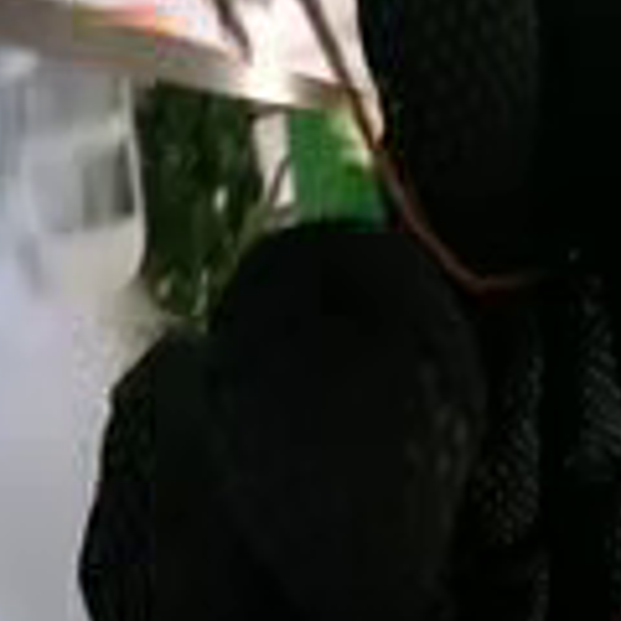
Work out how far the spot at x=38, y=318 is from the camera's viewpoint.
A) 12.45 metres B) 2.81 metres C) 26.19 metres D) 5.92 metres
B

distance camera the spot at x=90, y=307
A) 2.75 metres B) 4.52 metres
A

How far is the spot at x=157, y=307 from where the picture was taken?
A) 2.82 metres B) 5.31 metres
A

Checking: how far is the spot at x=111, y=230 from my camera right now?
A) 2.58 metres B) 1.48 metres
A

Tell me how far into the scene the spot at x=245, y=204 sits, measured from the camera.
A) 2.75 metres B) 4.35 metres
A

